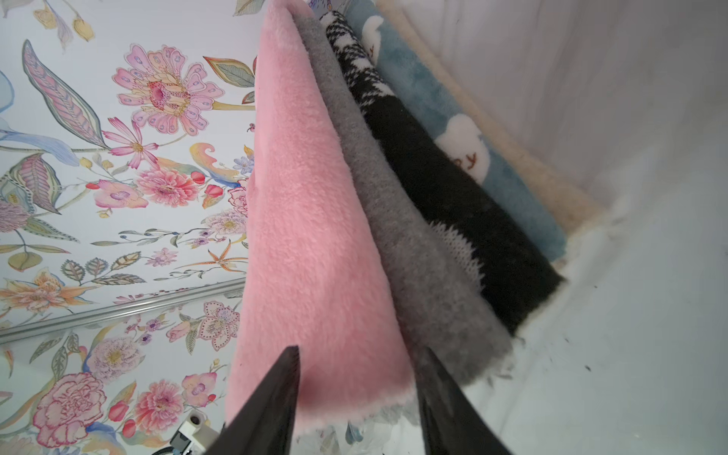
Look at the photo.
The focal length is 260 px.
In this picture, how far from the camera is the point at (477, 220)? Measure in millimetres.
Looks like 132 mm.
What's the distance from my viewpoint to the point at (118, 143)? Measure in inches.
Depth: 17.9 in.
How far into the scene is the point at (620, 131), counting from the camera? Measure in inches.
5.6 in from the camera.
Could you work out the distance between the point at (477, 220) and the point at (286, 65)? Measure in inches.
Looks like 6.0 in.
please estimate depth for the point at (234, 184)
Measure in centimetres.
Around 61.9 cm.
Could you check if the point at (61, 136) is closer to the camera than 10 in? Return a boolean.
False
